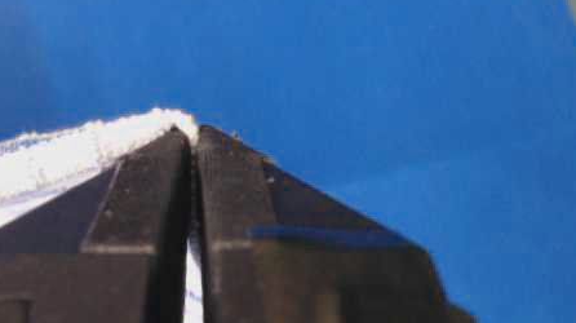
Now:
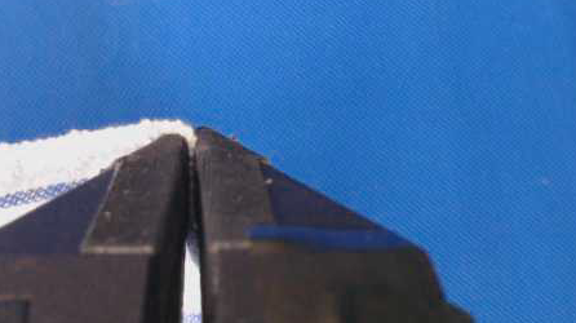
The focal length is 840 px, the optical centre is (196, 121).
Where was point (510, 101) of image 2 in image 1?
out of view
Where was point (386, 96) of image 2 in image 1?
out of view
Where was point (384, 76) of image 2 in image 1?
out of view
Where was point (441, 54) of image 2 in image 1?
out of view
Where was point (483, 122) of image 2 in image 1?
out of view
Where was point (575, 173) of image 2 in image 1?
[476, 24]
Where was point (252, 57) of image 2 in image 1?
out of view
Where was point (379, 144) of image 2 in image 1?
[324, 8]
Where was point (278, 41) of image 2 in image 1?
out of view
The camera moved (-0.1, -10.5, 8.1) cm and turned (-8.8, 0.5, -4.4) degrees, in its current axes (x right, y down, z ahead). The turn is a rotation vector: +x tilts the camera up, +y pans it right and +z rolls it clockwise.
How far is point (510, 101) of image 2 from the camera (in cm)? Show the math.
Match in image 1: out of view, so can't triangulate
Depth by eye ≈ 27.7 cm
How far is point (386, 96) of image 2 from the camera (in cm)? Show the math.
Match in image 1: out of view, so can't triangulate
Depth by eye ≈ 27.0 cm
